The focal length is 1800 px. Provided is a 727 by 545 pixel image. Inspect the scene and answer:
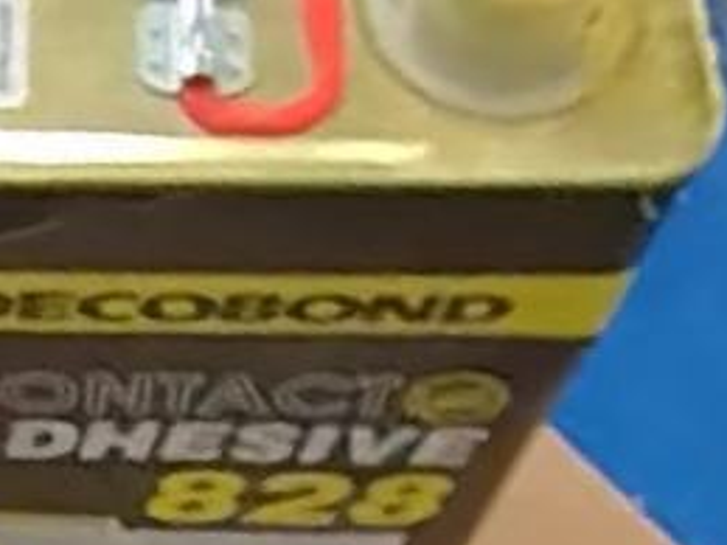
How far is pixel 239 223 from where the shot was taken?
0.366 meters

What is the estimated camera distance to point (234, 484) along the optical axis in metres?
0.428

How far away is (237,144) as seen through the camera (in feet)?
1.068

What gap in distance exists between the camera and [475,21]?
34.2cm

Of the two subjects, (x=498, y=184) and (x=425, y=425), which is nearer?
(x=498, y=184)

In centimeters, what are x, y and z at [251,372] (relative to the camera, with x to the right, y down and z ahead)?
(-2.3, 2.1, 38.2)

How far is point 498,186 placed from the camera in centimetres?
32.6

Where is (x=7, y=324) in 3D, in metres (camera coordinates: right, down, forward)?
(-0.071, 0.010, 0.357)

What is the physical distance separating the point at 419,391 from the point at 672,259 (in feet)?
2.775

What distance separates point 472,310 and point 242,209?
5.0 cm

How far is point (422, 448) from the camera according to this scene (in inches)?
16.40

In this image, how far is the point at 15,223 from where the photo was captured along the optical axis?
365mm

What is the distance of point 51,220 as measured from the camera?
36.5 cm

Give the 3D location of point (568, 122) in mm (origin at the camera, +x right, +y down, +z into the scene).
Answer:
(36, -27, 339)

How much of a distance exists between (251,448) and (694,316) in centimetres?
86.7

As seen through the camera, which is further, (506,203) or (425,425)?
(425,425)

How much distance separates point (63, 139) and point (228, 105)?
32mm

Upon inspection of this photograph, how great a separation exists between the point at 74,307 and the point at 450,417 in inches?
3.80

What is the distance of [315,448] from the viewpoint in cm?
41.5

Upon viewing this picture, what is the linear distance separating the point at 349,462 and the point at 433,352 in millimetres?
52
